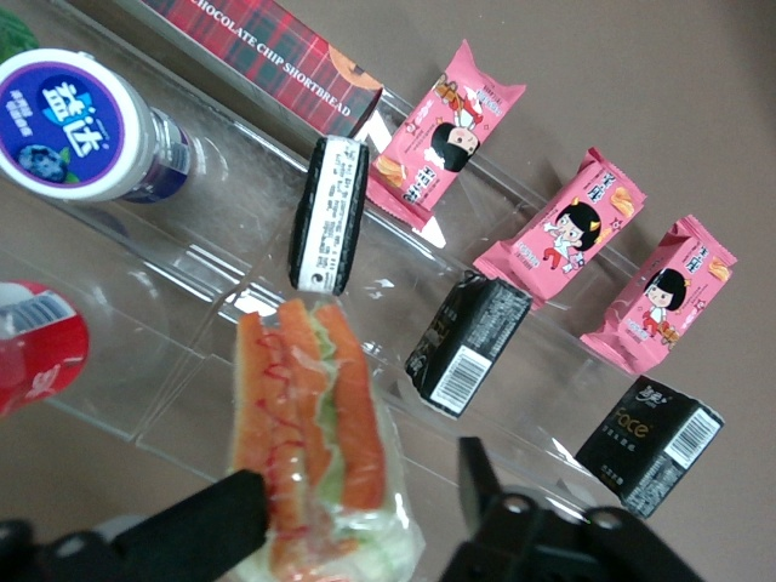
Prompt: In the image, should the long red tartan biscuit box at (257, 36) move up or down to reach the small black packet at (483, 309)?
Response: Down.

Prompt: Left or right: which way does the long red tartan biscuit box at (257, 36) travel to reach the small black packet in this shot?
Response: Right.

